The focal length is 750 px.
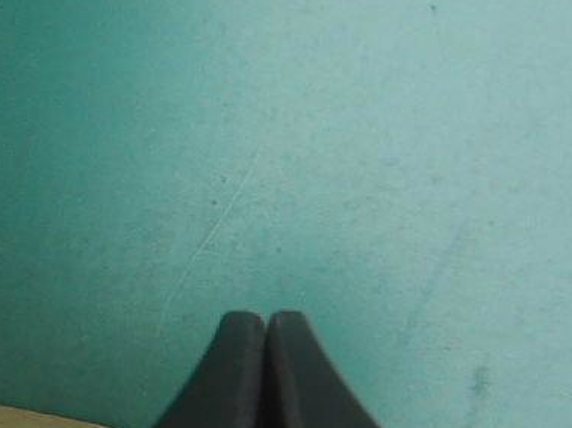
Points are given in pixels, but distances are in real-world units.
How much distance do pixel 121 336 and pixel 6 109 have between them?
0.101 metres

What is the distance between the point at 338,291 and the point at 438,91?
0.284 ft

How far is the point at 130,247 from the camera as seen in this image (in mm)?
288

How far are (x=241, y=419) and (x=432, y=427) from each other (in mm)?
208

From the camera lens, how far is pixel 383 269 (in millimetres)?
286

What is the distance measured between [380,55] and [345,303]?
0.320 feet

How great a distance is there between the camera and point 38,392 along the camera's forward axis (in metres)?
0.284

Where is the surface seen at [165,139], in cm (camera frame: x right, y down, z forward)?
(-4.7, -2.9, 29.2)

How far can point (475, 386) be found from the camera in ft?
0.923

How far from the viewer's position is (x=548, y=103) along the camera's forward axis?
29.0 cm

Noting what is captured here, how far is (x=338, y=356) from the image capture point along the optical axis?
28.3 centimetres

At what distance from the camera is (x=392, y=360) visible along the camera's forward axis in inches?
11.13

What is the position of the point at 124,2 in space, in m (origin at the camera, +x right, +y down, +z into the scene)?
(-0.065, -0.086, 0.297)

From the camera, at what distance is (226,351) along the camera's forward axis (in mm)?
103

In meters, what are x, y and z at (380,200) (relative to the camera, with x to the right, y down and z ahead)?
(0.036, -0.005, 0.288)

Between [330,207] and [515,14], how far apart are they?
10.5cm

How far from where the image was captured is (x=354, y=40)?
0.965 ft

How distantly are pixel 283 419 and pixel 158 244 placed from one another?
0.205 m
